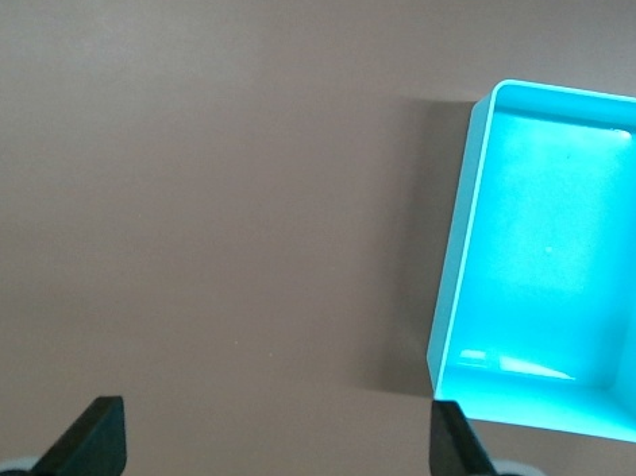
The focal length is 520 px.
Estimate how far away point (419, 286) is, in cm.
59.3
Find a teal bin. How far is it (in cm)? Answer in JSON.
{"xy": [597, 209], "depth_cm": 57.4}
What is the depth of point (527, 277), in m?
0.59
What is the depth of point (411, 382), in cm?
60.9
